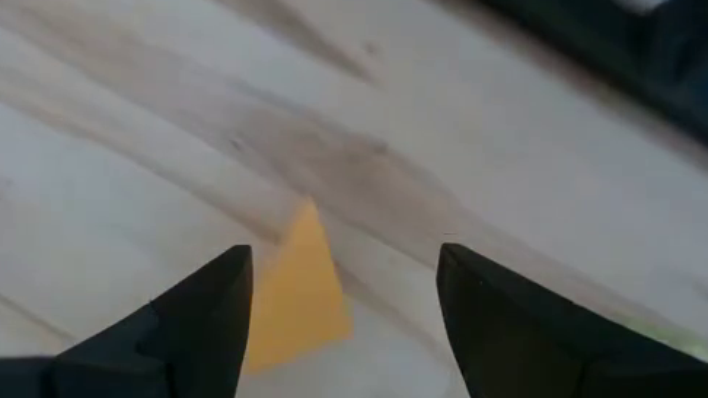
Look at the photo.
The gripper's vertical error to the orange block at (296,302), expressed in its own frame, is 0.038 m down.
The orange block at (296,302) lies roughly 0.058 m from the fingertips.
